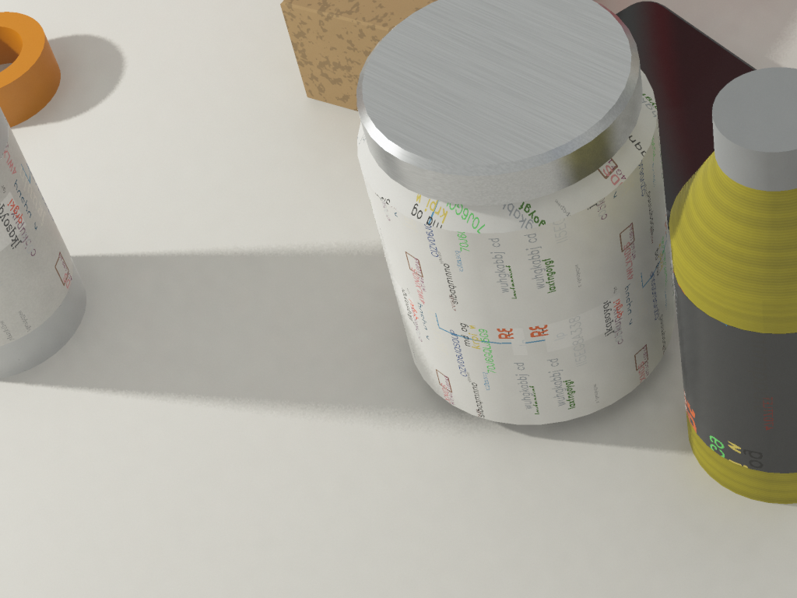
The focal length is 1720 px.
From the camera, how far is the jar near (520, 204) in metres? Use a full sentence. -> Measured from the camera, the jar near (520, 204) is 0.451 m away.
How far away does the surface at (643, 61) sit from the point where this was shot in metres? Use a full sentence. -> From where the picture was taken, the surface at (643, 61) is about 0.610 m away.
What's the length of the vector from the jar near (520, 204) to the surface at (611, 73) in metres? Use a full sentence. -> The actual distance between the jar near (520, 204) and the surface at (611, 73) is close to 0.043 m.
What's the depth to the surface at (192, 220) in metres? Use a full sentence. -> Along the camera's viewing axis, the surface at (192, 220) is 0.609 m out.
Can you see whether the surface at (430, 575) or the surface at (296, 34) is farther from the camera? Use a full sentence. -> Of the surface at (430, 575) and the surface at (296, 34), the one with the larger depth is the surface at (296, 34).
